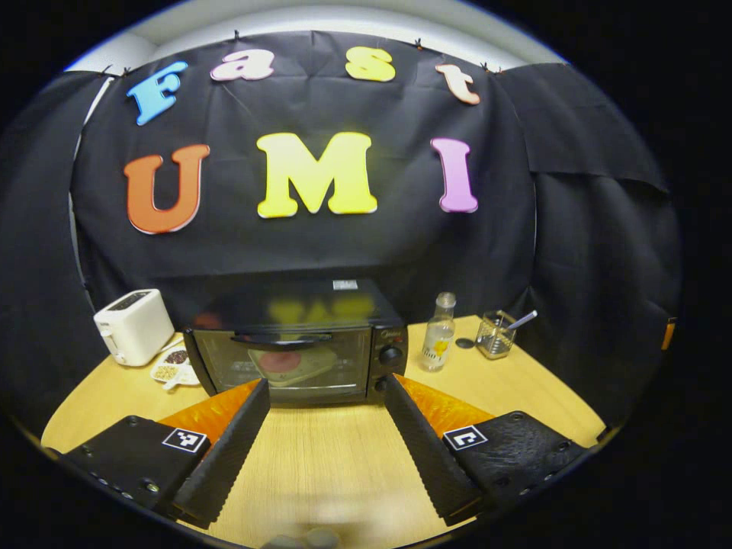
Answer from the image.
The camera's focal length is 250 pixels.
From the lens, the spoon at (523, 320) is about 17.9 inches away.
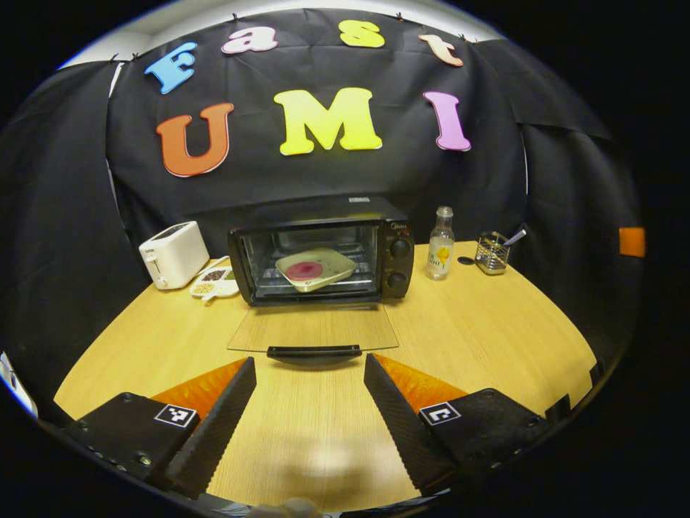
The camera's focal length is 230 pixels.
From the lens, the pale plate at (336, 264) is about 18.9 inches away.
